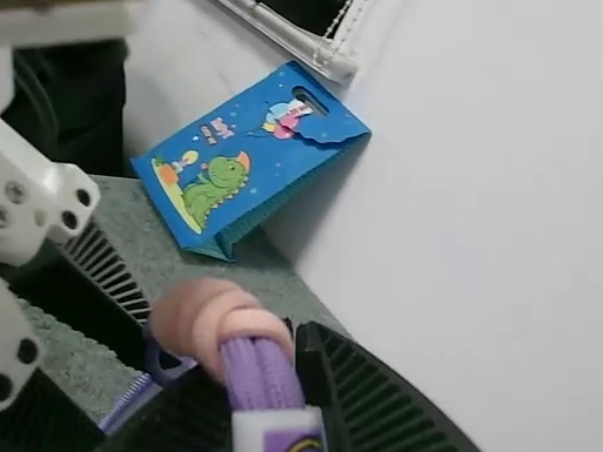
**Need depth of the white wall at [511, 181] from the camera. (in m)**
0.526 meters.

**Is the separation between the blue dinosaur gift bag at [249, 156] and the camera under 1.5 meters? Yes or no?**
Yes.

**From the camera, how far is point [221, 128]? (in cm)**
73.6 centimeters.

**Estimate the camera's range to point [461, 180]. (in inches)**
22.3 inches.

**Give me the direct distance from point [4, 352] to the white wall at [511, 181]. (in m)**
0.497 meters.

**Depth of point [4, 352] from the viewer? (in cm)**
11.9 centimeters.

